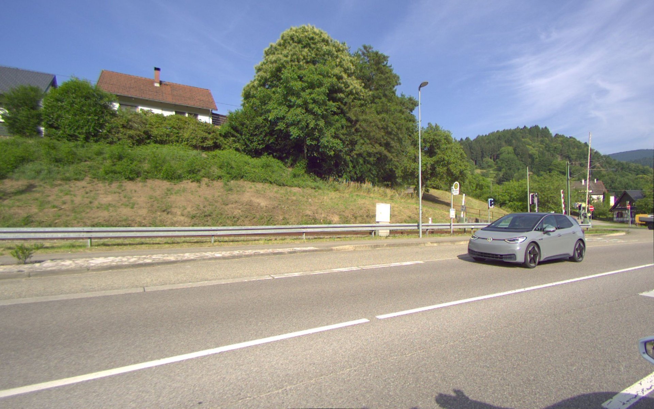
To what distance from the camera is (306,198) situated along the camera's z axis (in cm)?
2741

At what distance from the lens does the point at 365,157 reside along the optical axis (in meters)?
36.3

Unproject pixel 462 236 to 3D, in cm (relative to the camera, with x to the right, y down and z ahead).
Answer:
(684, 147, 1732)

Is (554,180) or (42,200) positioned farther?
(554,180)

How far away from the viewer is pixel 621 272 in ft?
27.6

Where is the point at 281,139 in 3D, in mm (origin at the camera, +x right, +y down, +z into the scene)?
(-4779, -6482, 33507)

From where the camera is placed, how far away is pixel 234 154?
30.0 meters

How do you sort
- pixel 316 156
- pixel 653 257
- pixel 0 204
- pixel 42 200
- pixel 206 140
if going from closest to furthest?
pixel 653 257, pixel 0 204, pixel 42 200, pixel 206 140, pixel 316 156

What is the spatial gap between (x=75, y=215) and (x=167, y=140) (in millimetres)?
11444

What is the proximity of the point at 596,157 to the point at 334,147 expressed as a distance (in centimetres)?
2798

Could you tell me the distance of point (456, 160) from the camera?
1484 inches

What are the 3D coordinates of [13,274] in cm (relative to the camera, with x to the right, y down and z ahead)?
(-652, 134, 692)

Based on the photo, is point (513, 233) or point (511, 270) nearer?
point (511, 270)

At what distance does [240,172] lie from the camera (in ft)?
89.3

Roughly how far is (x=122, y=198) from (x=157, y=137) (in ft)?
29.9

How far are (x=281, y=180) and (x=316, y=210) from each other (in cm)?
446

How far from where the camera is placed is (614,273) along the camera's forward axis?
833 cm

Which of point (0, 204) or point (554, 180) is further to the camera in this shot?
point (554, 180)

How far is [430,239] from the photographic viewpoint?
1561 centimetres

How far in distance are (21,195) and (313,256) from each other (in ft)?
64.5

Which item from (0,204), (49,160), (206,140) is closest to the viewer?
(0,204)

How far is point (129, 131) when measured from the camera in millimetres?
26759

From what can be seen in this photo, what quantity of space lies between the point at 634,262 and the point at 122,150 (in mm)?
28973
